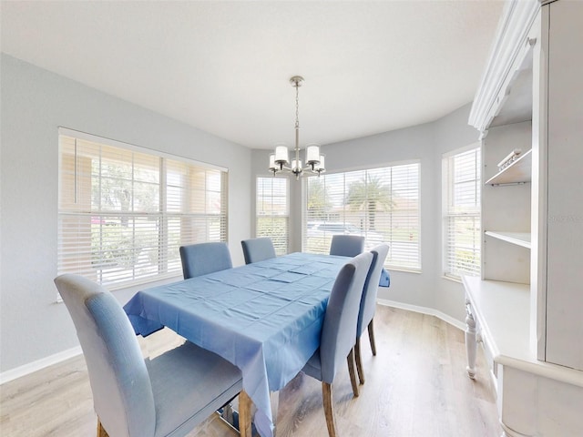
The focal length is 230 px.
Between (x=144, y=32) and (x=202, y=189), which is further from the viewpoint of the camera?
(x=202, y=189)

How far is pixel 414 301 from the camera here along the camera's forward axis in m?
3.27

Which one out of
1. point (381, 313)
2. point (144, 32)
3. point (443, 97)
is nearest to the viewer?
point (144, 32)

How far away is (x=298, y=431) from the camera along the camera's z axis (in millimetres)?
1413

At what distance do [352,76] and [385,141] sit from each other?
66.1 inches

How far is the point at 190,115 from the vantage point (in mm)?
2965

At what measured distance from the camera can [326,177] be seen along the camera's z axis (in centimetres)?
417

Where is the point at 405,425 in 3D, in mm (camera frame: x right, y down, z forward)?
(718, 1302, 1457)

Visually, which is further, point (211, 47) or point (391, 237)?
point (391, 237)

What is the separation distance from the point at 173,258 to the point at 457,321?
12.0ft

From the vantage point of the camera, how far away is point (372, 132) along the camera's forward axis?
3.53 meters

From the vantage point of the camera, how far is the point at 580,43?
0.67 metres

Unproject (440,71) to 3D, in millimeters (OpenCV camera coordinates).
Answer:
(1308, -1292, 2037)

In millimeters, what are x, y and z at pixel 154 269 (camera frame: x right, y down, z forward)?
(-1748, 645, 2957)

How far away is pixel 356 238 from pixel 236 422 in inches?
90.1

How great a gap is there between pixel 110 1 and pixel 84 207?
1.83m

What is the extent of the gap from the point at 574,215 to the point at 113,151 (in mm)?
3448

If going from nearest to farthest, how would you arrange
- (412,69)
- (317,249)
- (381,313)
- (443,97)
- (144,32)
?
(144,32), (412,69), (443,97), (381,313), (317,249)

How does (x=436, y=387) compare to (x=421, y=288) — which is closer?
(x=436, y=387)

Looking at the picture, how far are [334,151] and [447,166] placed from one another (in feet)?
5.58

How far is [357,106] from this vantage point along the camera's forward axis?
2701mm

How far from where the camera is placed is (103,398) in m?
0.94

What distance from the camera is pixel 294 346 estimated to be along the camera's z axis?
1150 millimetres
